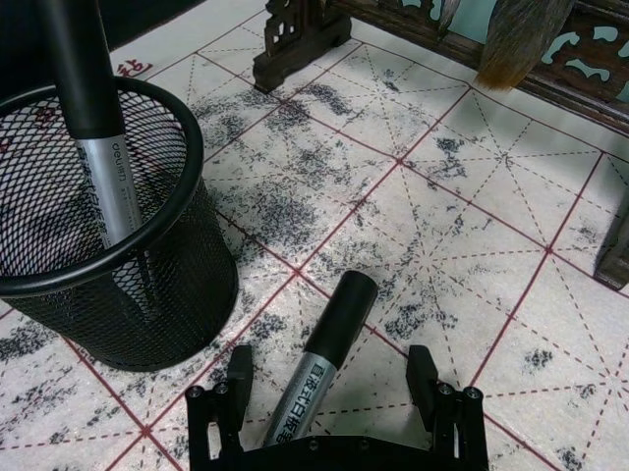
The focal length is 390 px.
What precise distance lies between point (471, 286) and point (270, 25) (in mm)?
206

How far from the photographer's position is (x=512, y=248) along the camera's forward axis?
0.700 ft

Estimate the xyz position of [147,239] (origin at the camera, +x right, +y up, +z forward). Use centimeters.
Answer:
(-4.5, -0.1, 10.7)

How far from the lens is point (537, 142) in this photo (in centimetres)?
25.8

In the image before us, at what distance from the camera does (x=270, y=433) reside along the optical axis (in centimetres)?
15.2

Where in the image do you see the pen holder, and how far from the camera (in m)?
(148, 245), 0.108 m

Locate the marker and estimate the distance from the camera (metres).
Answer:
[320,357], 0.166 metres

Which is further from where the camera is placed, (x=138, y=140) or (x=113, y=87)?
(x=138, y=140)

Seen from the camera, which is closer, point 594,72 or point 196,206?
point 196,206

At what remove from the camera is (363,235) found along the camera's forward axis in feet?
0.716

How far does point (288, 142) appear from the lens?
0.847ft

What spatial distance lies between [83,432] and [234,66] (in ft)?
0.859

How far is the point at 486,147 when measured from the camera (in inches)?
10.04

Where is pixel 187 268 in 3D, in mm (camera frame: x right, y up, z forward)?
(-45, -12, 138)

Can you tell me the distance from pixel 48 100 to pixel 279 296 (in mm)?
130

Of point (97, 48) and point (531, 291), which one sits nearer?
point (97, 48)

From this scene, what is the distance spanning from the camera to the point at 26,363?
0.589 feet

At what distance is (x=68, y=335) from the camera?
13.8 cm

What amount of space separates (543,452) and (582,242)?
11.7 cm
